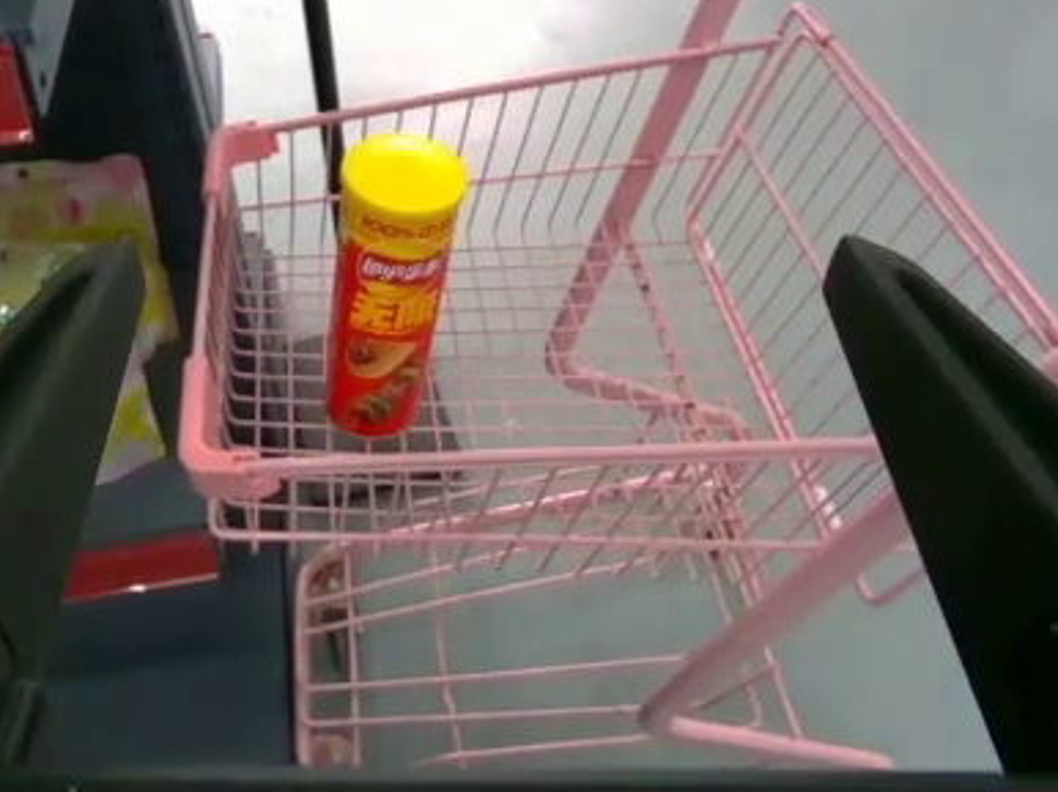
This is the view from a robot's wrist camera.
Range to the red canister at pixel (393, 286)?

The depth is 50.8 centimeters.

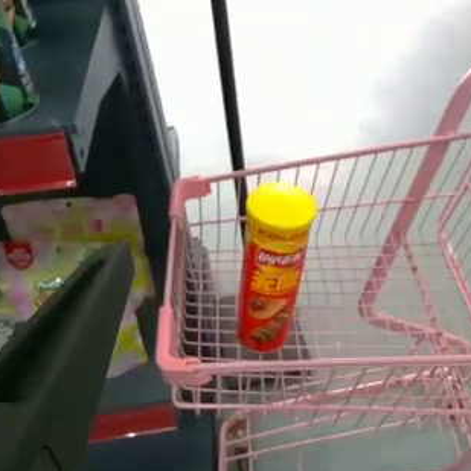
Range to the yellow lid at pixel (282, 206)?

The depth is 48.4 centimeters.

